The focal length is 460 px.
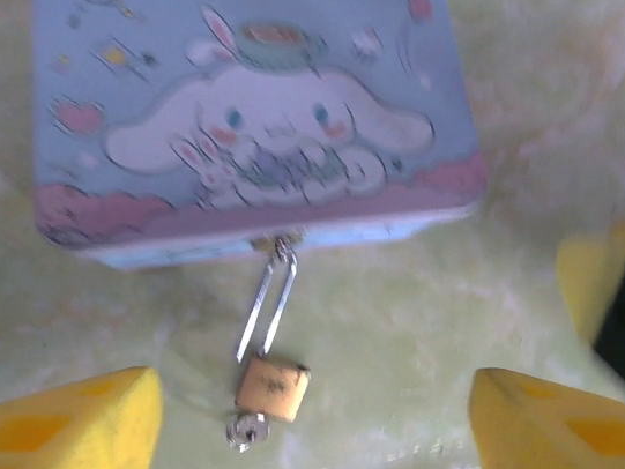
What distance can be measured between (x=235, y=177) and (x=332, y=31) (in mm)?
78

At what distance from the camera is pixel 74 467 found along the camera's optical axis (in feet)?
0.207

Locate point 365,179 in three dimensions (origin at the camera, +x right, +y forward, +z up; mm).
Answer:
(21, 181, 22)

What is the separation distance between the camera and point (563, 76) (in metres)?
0.304

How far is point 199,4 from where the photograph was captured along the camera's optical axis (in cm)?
18.1

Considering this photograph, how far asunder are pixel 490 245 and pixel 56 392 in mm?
242

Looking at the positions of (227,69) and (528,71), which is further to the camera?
(528,71)

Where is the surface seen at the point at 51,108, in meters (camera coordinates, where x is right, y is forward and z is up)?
(-0.095, 0.162, 0.046)

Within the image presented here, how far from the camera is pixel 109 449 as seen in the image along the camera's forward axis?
0.073 metres

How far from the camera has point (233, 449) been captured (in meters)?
0.220

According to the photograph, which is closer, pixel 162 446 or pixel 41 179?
pixel 41 179

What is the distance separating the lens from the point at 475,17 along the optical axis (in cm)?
30.0

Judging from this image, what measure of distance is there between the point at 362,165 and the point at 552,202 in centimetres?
16.5

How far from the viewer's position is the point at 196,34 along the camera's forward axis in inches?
7.02

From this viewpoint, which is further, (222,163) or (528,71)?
(528,71)

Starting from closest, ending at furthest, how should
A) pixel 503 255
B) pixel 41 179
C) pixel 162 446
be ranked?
1. pixel 41 179
2. pixel 162 446
3. pixel 503 255

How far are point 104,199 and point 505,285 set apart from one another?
0.217 metres

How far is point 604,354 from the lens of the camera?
14.3 centimetres

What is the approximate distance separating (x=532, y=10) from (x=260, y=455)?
0.330 meters

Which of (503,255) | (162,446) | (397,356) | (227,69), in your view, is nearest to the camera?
(227,69)

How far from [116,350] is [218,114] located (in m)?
0.126

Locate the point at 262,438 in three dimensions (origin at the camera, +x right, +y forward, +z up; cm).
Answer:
(-2.4, 22.3, -9.9)

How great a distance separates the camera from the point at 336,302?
0.801ft
